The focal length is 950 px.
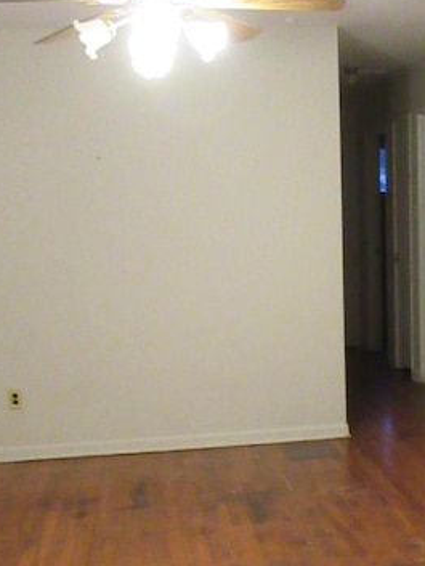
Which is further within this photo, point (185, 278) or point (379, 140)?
point (379, 140)

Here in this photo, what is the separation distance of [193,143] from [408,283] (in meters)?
2.73

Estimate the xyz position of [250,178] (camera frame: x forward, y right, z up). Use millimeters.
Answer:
(5596, 227, 589)

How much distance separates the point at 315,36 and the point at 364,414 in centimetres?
242

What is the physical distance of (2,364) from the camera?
219 inches

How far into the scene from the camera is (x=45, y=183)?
5.54 meters

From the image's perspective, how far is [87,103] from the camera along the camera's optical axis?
5531 millimetres

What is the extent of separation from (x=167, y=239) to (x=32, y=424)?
52.4 inches

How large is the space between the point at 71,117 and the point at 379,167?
3.80 meters

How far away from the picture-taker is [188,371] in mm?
5640

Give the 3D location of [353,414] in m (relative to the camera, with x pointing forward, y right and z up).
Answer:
(6.33, 0.95, -0.89)

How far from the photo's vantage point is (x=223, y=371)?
565 cm

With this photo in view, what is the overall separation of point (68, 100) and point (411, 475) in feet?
9.14

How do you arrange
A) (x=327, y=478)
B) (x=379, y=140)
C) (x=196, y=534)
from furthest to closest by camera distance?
(x=379, y=140)
(x=327, y=478)
(x=196, y=534)

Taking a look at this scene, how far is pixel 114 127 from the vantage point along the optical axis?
5.54 metres

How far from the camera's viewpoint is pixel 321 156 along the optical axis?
562 centimetres

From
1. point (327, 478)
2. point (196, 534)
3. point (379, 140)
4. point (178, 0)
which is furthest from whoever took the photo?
point (379, 140)

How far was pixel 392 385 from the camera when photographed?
23.9 feet

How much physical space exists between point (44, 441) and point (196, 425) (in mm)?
893

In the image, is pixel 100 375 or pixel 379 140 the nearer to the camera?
pixel 100 375

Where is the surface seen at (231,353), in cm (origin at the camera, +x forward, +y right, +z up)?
(565, 11, -42)

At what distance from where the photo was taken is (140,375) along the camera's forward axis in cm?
562
